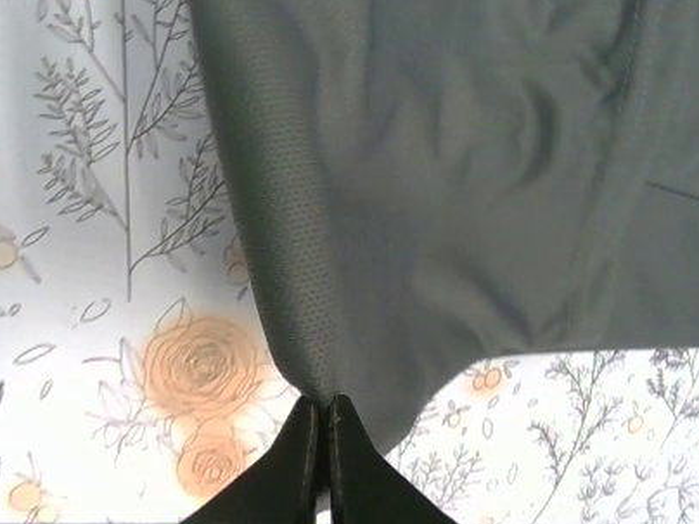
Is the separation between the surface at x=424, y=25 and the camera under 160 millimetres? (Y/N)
N
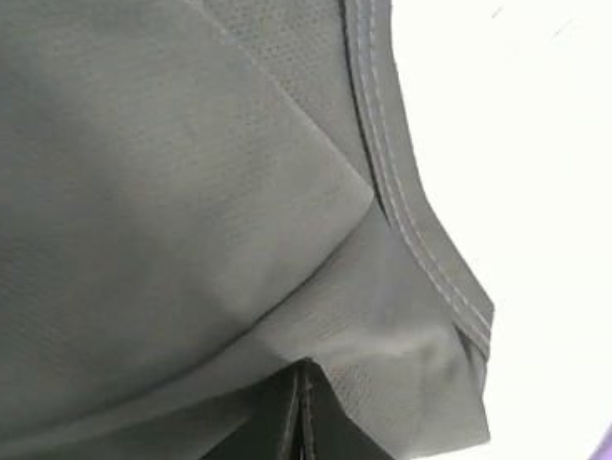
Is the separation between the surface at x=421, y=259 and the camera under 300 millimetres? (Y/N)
Y
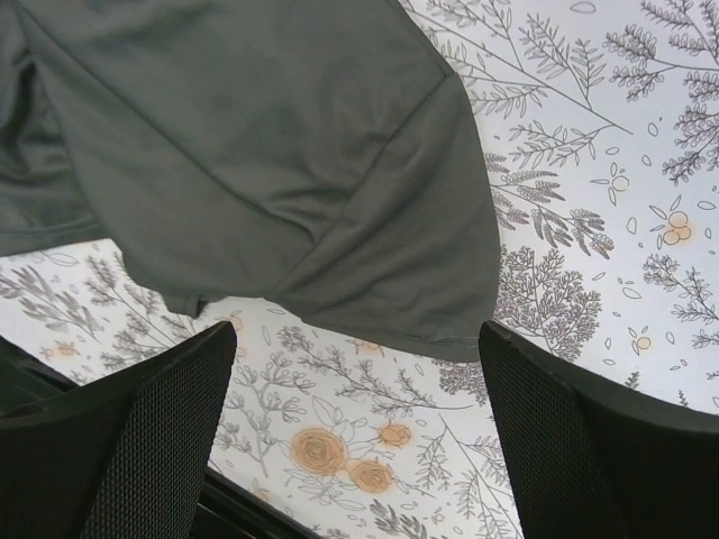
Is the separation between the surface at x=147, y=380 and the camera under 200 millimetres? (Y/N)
Y
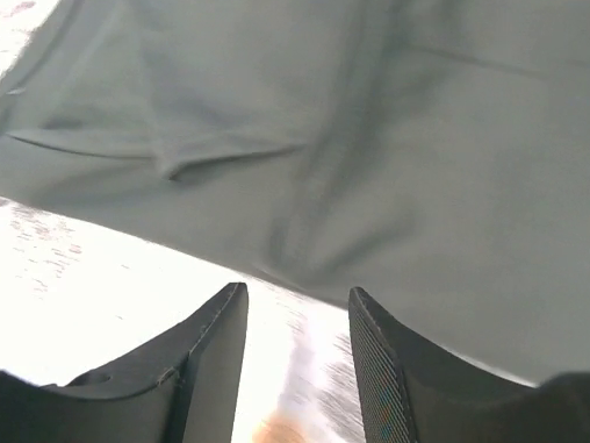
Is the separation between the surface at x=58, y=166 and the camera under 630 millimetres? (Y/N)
Y
